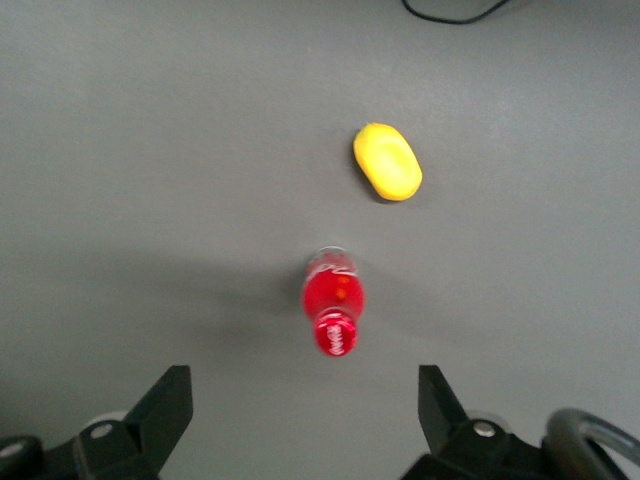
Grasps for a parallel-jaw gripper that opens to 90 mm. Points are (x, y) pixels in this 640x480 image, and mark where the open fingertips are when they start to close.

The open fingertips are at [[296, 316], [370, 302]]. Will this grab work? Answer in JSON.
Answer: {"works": true}

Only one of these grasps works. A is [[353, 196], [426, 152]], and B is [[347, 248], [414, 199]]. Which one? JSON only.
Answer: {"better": "A", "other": "slips"}

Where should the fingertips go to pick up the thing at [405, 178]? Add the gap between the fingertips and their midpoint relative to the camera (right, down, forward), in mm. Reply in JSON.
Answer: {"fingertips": [[355, 182], [412, 143]], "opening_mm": 71, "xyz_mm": [61, -80, 398]}

